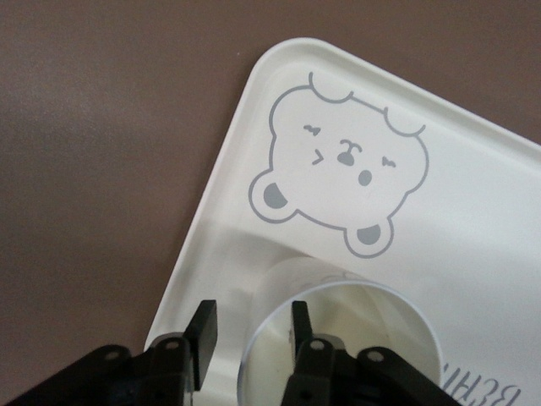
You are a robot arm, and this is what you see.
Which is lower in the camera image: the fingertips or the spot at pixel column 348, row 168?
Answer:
the fingertips
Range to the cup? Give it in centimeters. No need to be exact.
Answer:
19
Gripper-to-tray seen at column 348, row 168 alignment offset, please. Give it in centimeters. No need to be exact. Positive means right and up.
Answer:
6, 8
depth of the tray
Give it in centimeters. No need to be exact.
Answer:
20
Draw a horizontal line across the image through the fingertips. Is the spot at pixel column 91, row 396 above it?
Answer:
no
